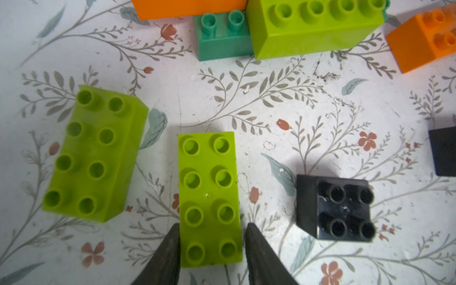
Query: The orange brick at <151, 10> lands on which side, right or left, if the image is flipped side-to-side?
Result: Right.
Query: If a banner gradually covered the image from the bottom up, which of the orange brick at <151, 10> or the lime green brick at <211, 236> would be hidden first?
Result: The lime green brick.
